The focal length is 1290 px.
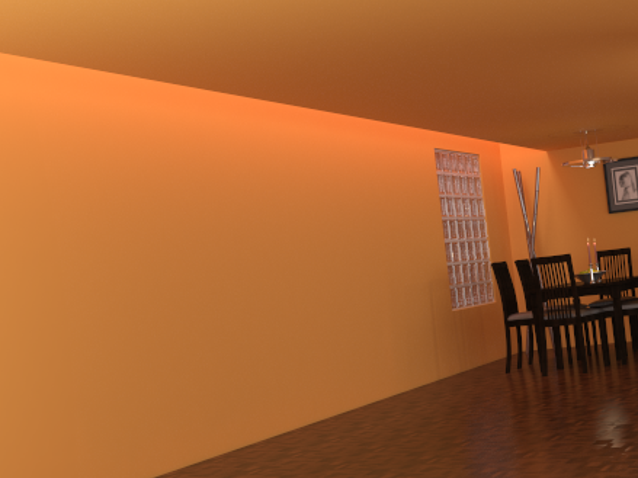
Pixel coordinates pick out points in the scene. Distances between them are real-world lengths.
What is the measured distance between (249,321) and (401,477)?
6.76 feet

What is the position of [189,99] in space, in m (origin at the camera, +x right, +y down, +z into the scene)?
(-0.64, -0.70, 6.62)

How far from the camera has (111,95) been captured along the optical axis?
601 cm

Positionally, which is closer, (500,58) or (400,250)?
(500,58)

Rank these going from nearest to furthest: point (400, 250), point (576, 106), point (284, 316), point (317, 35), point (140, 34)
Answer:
point (140, 34) → point (317, 35) → point (284, 316) → point (576, 106) → point (400, 250)

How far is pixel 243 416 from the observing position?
673 centimetres

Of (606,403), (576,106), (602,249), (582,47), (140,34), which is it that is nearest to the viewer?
(140,34)

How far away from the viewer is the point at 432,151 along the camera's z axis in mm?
9706

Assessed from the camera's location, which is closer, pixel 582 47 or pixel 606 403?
pixel 582 47

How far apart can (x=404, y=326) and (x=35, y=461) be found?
396cm

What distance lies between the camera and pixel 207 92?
22.3 feet

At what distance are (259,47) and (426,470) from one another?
178cm

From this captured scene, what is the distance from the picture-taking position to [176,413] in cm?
618

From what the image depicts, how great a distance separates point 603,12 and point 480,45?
66 cm

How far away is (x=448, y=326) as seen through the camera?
9.59 meters

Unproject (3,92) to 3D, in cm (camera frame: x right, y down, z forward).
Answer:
(-125, -59, 534)

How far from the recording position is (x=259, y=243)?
23.3 ft

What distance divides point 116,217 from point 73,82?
2.06 ft

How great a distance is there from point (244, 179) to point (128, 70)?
1.85m

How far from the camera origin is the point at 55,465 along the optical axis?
5.35 m

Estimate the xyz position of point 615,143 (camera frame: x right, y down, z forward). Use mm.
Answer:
(2524, -821, 10804)

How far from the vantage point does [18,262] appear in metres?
5.29

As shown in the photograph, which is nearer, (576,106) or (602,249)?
(576,106)
